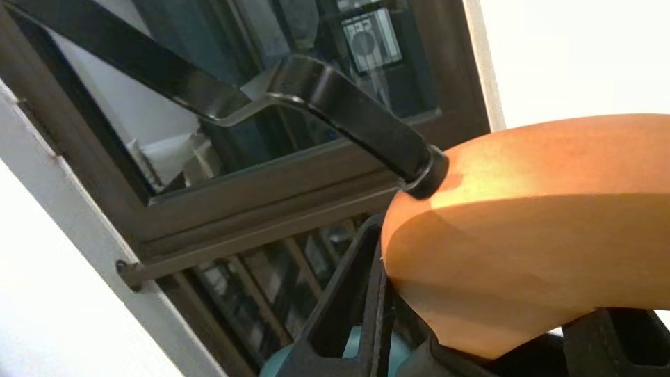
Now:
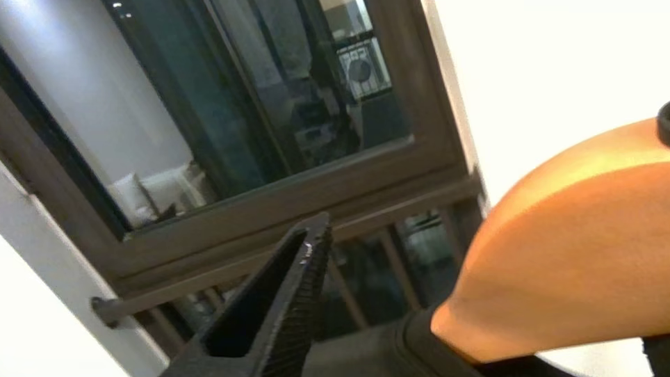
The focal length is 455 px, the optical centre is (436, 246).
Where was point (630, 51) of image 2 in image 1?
[665, 30]
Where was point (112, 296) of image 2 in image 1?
[136, 260]
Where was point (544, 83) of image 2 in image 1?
[577, 59]
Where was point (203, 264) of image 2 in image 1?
[226, 231]
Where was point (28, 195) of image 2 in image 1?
[55, 156]
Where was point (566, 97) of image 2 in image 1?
[597, 75]
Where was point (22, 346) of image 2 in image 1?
[50, 305]
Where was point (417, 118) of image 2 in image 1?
[444, 91]
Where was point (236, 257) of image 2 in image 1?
[260, 225]
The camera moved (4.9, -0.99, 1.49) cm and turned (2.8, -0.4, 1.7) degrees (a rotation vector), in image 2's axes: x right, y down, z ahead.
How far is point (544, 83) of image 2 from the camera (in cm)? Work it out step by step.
In image 1: (577, 59)
Lens distortion: small
Without the rotation = (577, 59) rotated by (-2.8, 0.4, -1.7) degrees = (573, 80)
Parallax in x = 573 − 544 = 29 px
Pixels from centre = 573 − 436 = 137 px
Depth = (focal length × move right − pixels from centre × move ahead) / parallax = (455 × 4.9 − 137 × 1.49) / 29 = (2229.5 − 204.13) / 29 = 2025.37 / 29 = 69.8 cm
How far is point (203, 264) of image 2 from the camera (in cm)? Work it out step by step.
In image 1: (226, 231)
Lens distortion: small
Without the rotation = (226, 231) rotated by (-2.8, 0.4, -1.7) degrees = (230, 259)
Parallax in x = 230 − 203 = 27 px
Pixels from centre = 230 − 436 = -206 px
Depth = (focal length × move right − pixels from centre × move ahead) / parallax = (455 × 4.9 − (-206) × 1.49) / 27 = (2229.5 − (-306.94)) / 27 = 2536.44 / 27 = 93.9 cm
